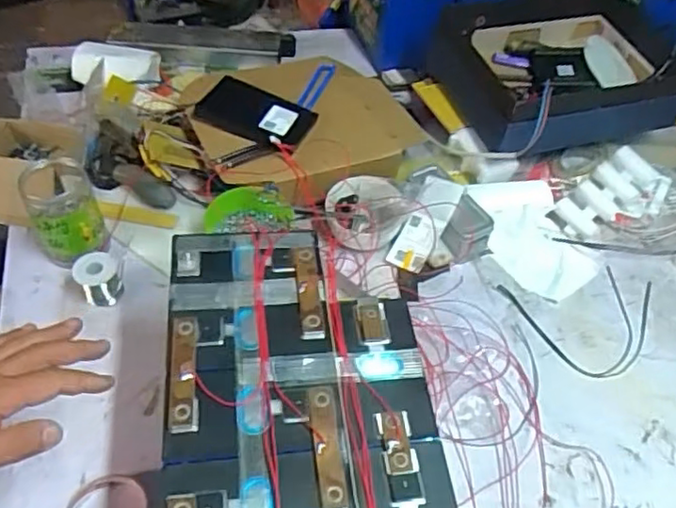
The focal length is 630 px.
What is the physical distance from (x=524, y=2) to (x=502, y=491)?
0.784 m

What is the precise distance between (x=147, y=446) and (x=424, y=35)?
816 mm

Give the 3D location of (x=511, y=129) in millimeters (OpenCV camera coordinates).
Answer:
(251, -178, 912)

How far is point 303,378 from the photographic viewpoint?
552 millimetres

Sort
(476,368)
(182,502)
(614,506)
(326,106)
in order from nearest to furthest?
(182,502)
(614,506)
(476,368)
(326,106)

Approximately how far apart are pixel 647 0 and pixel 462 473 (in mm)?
955

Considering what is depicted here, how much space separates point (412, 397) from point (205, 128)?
576mm

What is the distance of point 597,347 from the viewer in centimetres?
83.1

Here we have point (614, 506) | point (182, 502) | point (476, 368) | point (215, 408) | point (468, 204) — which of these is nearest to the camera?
point (182, 502)

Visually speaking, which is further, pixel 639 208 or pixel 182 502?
pixel 639 208

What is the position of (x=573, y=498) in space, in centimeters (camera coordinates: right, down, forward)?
(26.6, 27.5, 69.8)

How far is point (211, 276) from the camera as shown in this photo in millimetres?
622

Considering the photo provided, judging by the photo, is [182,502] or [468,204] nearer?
[182,502]

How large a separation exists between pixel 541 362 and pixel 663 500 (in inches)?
8.17

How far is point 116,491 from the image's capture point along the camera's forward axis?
0.676 metres

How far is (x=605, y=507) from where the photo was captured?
69.1 centimetres

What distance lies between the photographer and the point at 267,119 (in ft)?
3.084

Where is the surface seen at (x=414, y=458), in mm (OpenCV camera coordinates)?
(63, 168, 512)

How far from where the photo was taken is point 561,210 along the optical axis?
948 millimetres

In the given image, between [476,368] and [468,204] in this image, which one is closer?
[476,368]

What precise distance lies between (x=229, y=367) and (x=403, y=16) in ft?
2.603

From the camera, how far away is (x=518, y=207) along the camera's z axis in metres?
0.947

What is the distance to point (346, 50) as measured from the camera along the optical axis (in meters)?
1.240
